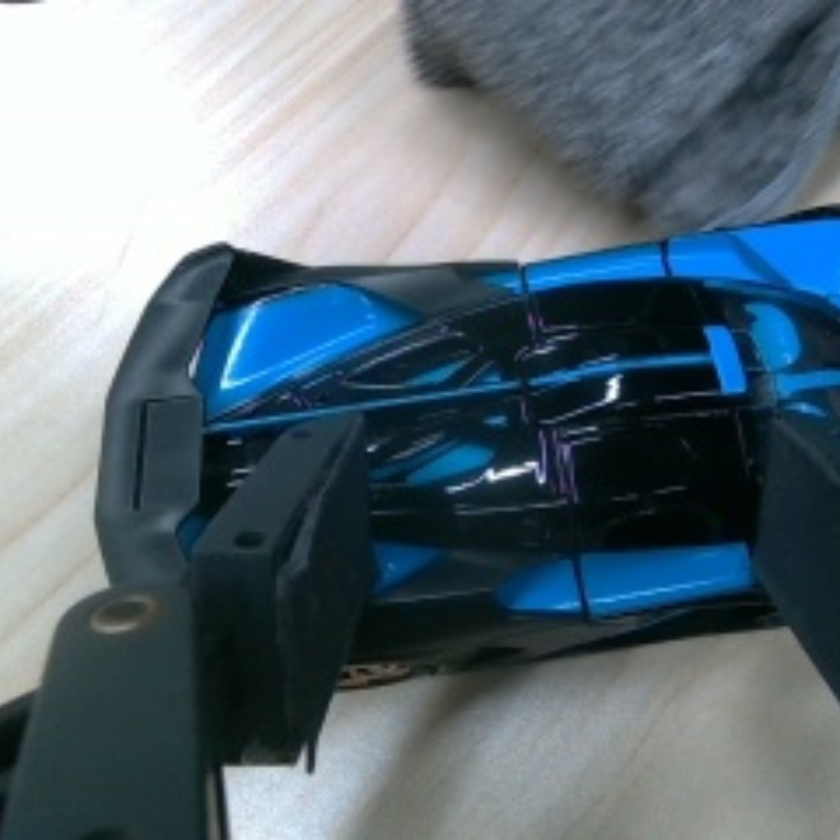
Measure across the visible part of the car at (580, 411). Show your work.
True size ≈ 6.6 cm
Opposite edges: (570, 255), (596, 650)
Size in the image = √((596 − 570)² + (650 − 255)²) = 396 px
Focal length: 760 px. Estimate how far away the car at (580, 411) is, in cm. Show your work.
Depth = focal length × true size / size in the image = 760 × 6.6 / 396 = 12.7 cm
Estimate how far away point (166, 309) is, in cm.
12.3
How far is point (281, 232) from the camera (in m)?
0.172
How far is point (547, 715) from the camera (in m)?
0.124
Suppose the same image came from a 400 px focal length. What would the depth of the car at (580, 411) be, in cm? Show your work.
Depth = focal length × true size / size in the image = 400 × 6.6 / 396 = 6.7 cm
